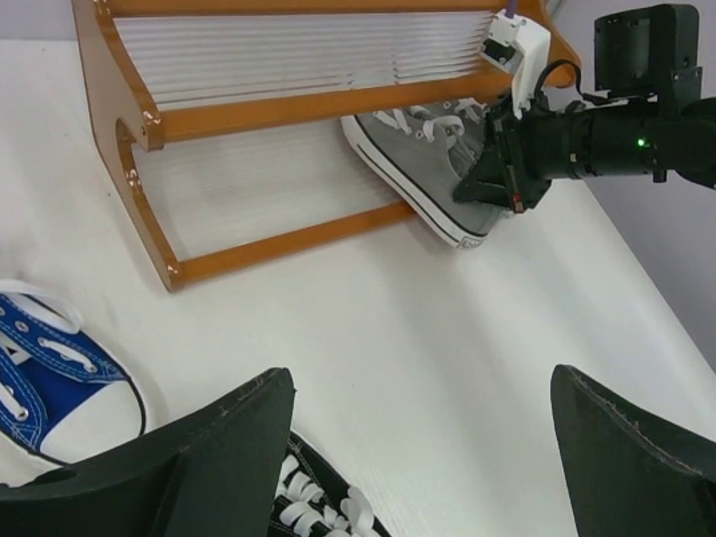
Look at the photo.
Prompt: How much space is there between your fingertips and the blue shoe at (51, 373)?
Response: 13.2 inches

